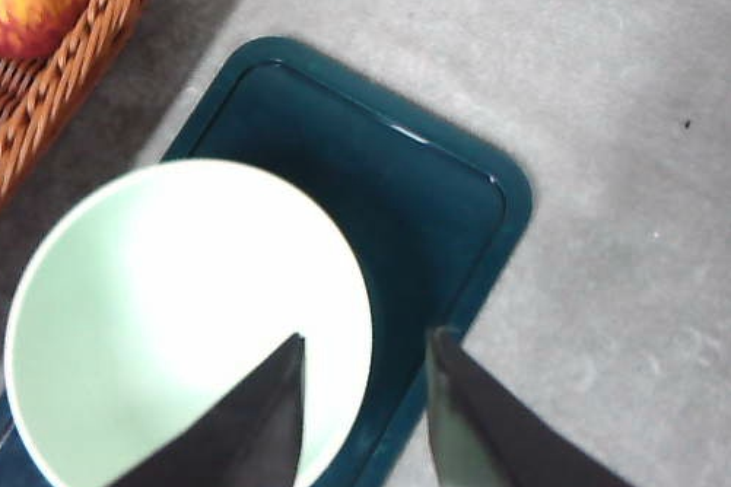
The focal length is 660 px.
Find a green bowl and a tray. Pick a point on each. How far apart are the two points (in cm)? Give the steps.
Green bowl: at (174, 277), depth: about 29.9 cm
Tray: at (431, 204), depth: about 30.3 cm
Gap across the image: about 12.1 cm
Depth gap = 30.3 - 29.9 = 0.4 cm
Total distance = sqrt(gap across the image^2 + depth gap^2) = sqrt(12.1^2 + 0.4^2) = 12.1 cm
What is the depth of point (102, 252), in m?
0.271
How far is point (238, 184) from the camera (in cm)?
26.4
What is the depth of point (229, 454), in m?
0.081
